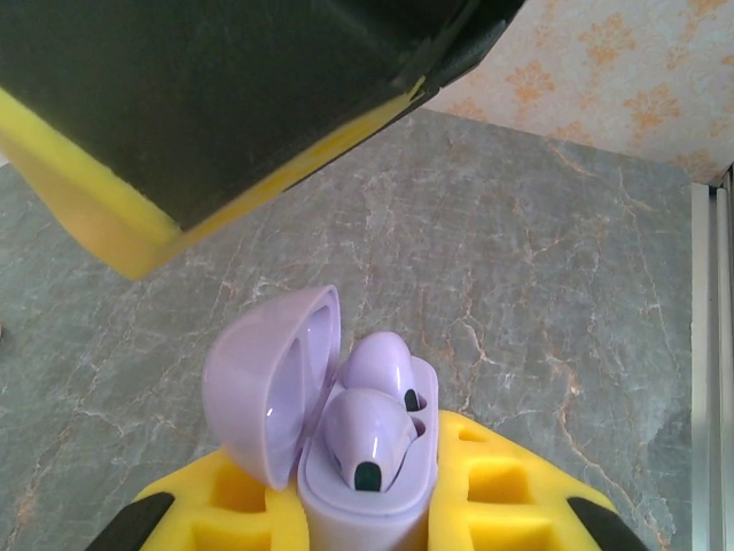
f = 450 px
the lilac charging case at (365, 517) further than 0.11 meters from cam no
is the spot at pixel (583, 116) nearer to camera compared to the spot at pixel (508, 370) no
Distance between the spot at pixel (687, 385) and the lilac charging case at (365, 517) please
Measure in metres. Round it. 0.35 meters
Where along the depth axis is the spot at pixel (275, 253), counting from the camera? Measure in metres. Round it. 0.41 meters
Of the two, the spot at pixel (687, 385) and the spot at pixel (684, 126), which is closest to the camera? the spot at pixel (687, 385)
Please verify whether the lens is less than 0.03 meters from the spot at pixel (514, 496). no
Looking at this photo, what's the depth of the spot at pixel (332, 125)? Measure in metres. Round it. 0.05 meters
